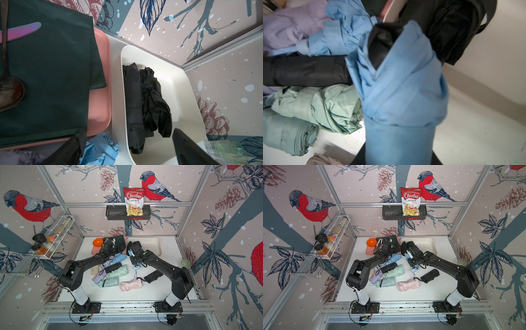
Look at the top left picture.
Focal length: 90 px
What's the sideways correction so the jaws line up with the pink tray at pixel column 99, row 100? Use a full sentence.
Lining my fingers up with the pink tray at pixel column 99, row 100 takes a sideways move of 0.072 meters left.
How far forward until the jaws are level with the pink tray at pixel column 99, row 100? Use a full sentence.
In the gripper's forward direction, the gap from the tips to the pink tray at pixel column 99, row 100 measures 0.114 meters.
